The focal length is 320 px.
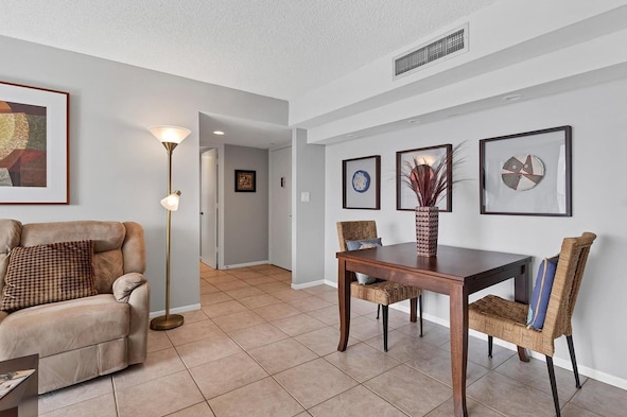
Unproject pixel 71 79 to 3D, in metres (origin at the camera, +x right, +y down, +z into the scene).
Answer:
(-2.13, -1.14, 2.82)

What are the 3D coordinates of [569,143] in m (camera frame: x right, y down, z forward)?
(1.82, -0.46, 2.20)

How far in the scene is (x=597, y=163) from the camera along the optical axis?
2.08 meters

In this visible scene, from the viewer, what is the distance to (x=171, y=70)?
315 centimetres

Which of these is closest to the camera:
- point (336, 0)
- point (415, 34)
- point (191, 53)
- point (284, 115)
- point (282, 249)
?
point (336, 0)

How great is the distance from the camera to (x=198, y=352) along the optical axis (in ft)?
8.28

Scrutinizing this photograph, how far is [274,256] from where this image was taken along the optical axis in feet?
18.9

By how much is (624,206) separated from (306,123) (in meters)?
3.07

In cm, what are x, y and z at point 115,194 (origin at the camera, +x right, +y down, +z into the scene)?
(-187, -13, 302)

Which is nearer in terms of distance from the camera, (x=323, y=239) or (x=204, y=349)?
(x=204, y=349)

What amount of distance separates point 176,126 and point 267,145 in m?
2.43

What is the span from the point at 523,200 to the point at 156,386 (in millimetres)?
2960

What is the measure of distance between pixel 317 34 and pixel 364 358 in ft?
8.21

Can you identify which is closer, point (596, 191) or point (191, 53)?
point (596, 191)

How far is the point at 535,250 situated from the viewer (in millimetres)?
2422

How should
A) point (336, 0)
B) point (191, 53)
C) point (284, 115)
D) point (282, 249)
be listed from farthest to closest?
point (282, 249) > point (284, 115) > point (191, 53) > point (336, 0)

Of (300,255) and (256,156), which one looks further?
(256,156)

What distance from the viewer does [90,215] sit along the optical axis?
291 centimetres

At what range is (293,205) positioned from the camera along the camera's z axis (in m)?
4.29

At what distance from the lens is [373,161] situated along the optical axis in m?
3.81

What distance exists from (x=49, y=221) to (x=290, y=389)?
2457 millimetres

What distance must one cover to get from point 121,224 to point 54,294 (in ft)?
2.46

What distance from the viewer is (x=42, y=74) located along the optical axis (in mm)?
2707
